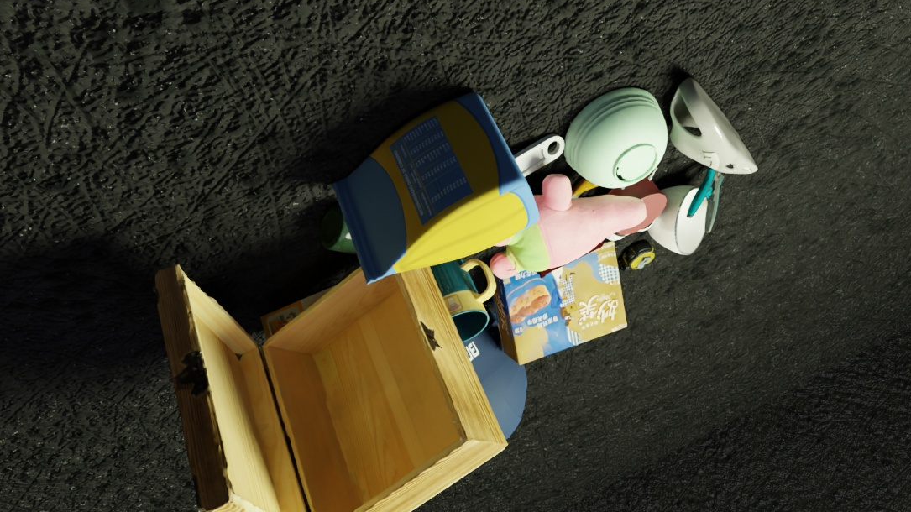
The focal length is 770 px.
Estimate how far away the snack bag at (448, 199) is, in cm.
88.5
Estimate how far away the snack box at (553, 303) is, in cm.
125.8
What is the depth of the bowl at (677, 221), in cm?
127.5
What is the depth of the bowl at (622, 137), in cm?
105.2
